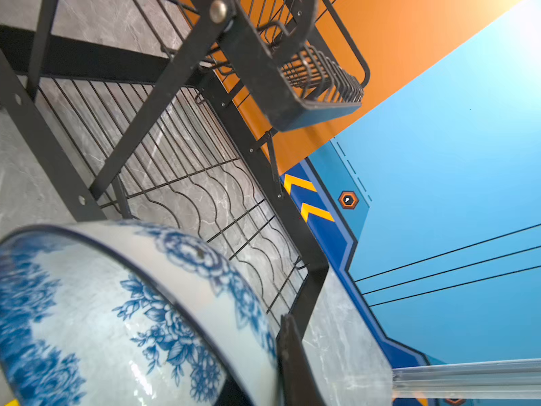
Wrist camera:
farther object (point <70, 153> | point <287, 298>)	point <287, 298>
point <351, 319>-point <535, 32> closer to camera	point <535, 32>
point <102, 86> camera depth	31.8 cm
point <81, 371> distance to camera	11.0 cm
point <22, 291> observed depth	9.3 cm
